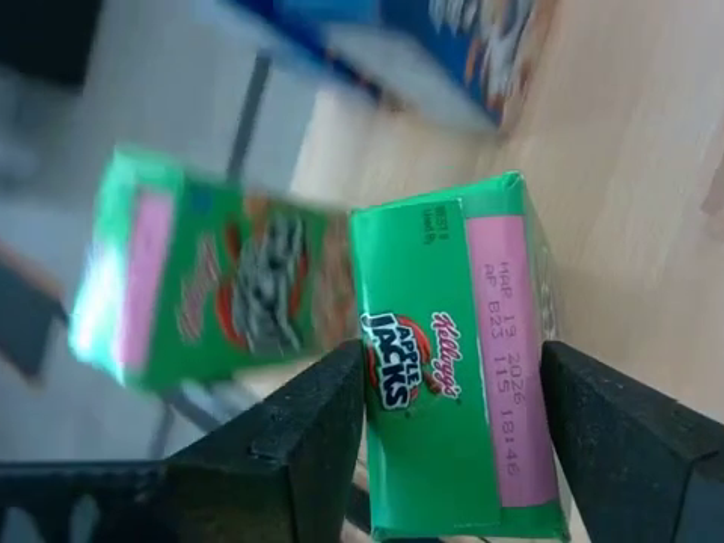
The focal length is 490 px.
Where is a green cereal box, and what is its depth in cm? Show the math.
Position in the image: (216, 291)
Edges: (201, 380), (241, 194)
Size in pixels = √((241 − 201)² + (380 − 194)²) = 190 px
Real size ≈ 6.7 cm
Distance from the camera = focal length × real size ÷ size in pixels = 490 × 6.7 ÷ 190 = 17.3 cm
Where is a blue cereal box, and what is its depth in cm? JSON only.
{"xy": [451, 53], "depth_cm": 15.3}
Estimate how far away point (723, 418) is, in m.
0.306
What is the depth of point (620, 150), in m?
0.203
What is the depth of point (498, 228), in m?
0.099
